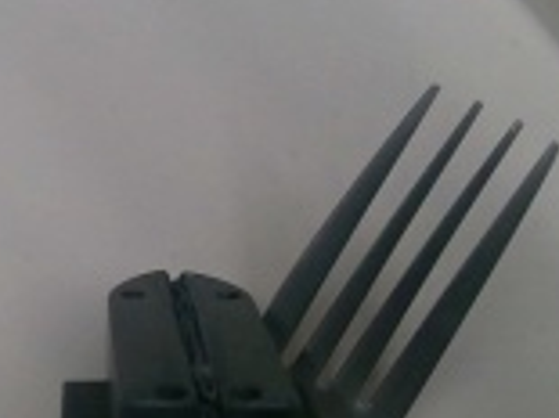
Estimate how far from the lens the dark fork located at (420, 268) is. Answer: Close to 4.7 inches.
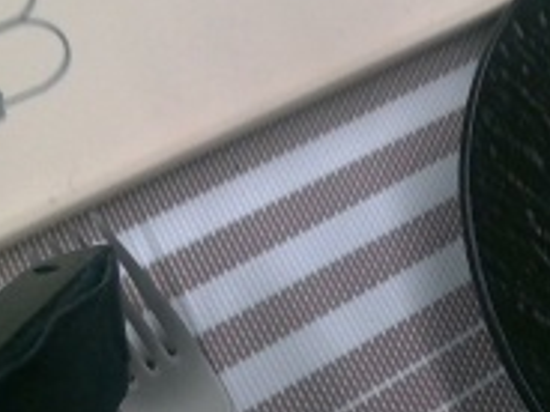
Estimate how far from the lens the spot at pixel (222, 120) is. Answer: Close to 7.3 inches.
